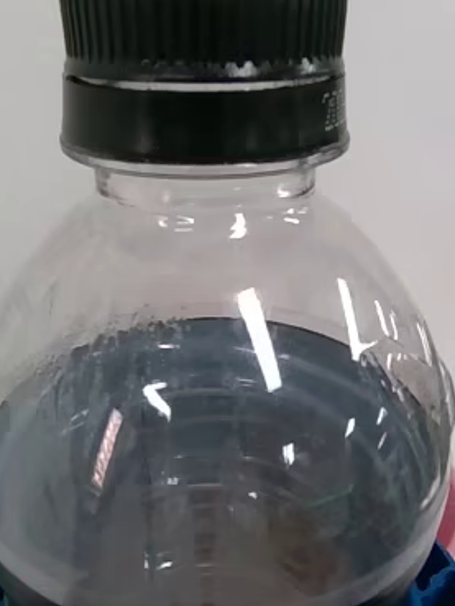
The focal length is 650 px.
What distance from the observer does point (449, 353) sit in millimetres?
552

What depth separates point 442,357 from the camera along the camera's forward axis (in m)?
0.550

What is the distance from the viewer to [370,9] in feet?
1.135

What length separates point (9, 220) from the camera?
0.878 ft

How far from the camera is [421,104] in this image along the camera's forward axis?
0.399m

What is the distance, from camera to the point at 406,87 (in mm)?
386

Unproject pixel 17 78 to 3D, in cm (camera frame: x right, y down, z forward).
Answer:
(-8.0, -8.6, 24.8)

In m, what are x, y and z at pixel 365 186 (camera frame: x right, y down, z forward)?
(0.084, -0.071, 0.399)

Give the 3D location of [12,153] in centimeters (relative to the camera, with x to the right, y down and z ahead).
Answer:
(-8.6, -5.9, 25.8)

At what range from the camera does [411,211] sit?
436 mm

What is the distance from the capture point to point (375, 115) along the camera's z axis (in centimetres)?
38.0

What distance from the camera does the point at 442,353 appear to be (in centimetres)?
54.7
